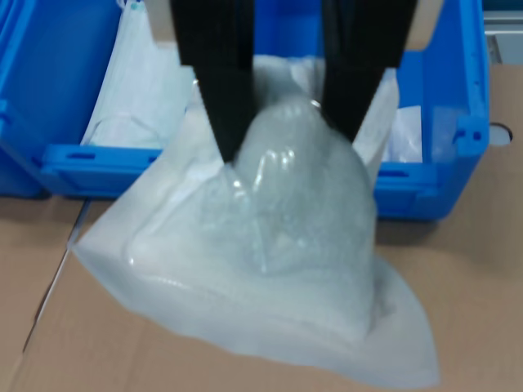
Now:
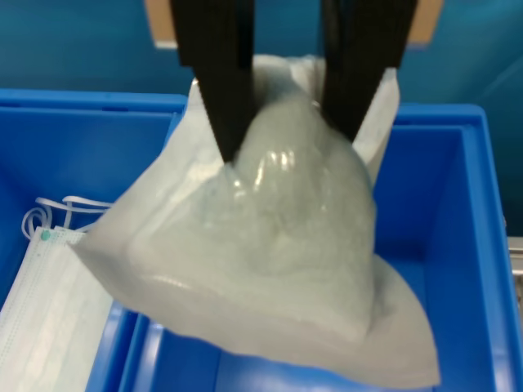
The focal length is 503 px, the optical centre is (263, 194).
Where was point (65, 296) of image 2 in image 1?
[155, 46]
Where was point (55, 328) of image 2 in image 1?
[152, 65]
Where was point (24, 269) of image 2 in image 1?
[120, 31]
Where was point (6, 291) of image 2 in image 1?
[109, 47]
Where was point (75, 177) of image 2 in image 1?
out of view
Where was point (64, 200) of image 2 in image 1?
out of view
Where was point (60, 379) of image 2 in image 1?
[162, 93]
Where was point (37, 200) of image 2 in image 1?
out of view
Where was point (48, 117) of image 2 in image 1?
out of view
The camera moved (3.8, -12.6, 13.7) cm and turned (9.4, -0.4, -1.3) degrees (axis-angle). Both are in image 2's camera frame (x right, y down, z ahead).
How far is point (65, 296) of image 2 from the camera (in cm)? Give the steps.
Match in image 1: (155, 46)
Lens distortion: small
Without the rotation = (155, 46) rotated by (-9.4, 0.4, 1.3) degrees = (165, 130)
Shift in y = 130 - 296 = -166 px
Pixels from centre = 130 - 194 = -64 px
Depth = (focal length * move down - pixels from centre * move ahead) / shift = (503 * (-12.6) - (-64) * 13.7) / (-166) = (-6337.8 - (-876.8)) / (-166) = -5461 / (-166) = 32.9 cm
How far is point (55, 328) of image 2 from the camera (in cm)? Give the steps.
Match in image 1: (152, 65)
Lens distortion: small
Without the rotation = (152, 65) rotated by (-9.4, 0.4, 1.3) degrees = (161, 148)
Shift in y = 148 - 328 = -180 px
Pixels from centre = 148 - 194 = -46 px
Depth = (focal length * move down - pixels from centre * move ahead) / shift = (503 * (-12.6) - (-46) * 13.7) / (-180) = (-6337.8 - (-630.2)) / (-180) = -5707.6 / (-180) = 31.7 cm
